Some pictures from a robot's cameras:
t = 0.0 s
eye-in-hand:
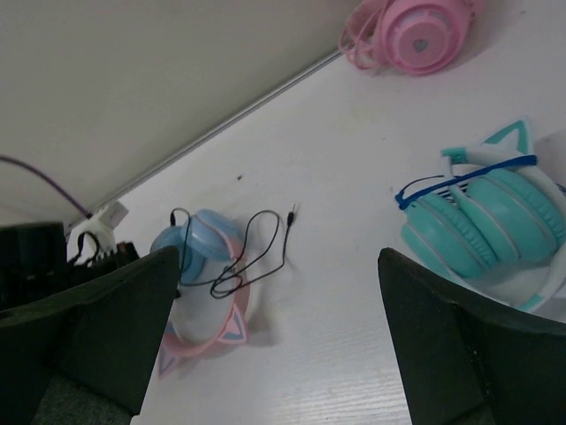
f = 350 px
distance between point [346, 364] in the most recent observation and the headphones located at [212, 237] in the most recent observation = 246 mm.
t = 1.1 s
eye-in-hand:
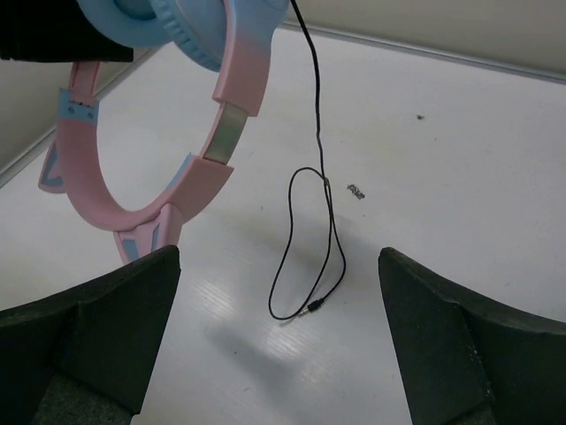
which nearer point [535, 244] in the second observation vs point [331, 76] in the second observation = Point [535, 244] in the second observation.
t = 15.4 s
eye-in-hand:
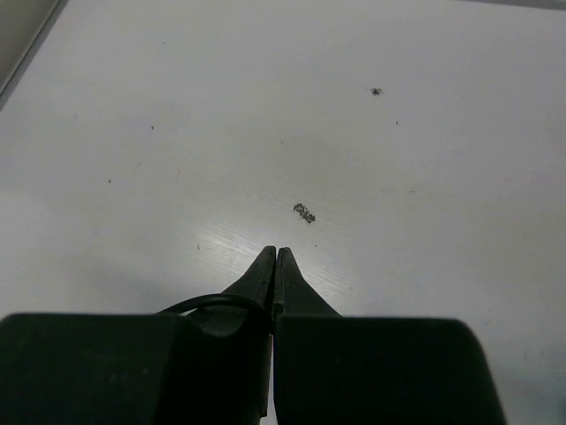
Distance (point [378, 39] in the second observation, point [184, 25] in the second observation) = 560 mm.
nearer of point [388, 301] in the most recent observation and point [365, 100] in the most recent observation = Point [388, 301] in the most recent observation.
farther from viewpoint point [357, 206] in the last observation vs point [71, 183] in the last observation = Point [71, 183] in the last observation.
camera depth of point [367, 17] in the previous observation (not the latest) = 652 mm.
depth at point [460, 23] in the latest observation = 407 mm.
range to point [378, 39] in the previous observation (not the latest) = 650 mm.
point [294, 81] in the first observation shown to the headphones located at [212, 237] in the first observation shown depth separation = 144 mm.
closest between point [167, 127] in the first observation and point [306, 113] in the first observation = Point [306, 113] in the first observation.
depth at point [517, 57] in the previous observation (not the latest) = 561 mm.
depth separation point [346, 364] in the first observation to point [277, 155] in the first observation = 206 mm.
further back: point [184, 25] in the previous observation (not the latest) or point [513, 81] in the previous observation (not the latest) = Point [513, 81] in the previous observation (not the latest).
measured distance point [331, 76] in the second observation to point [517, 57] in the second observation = 304 mm.
